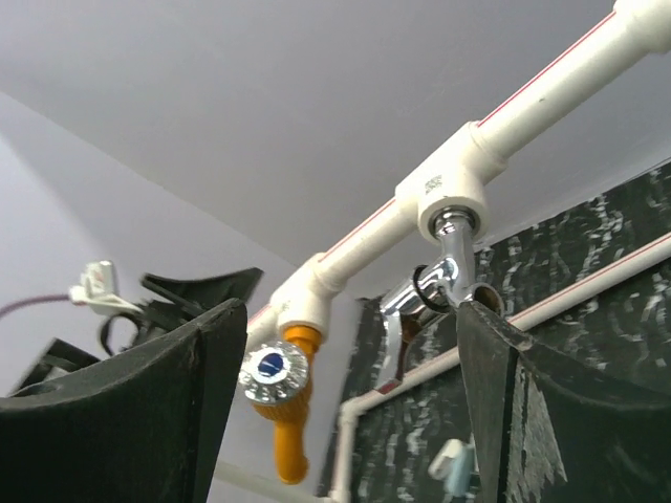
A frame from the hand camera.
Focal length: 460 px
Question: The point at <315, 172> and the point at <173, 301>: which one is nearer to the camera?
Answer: The point at <173, 301>.

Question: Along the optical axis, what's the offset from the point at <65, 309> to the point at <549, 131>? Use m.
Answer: About -0.162 metres.

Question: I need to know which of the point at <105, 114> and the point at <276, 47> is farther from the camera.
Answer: The point at <105, 114>.

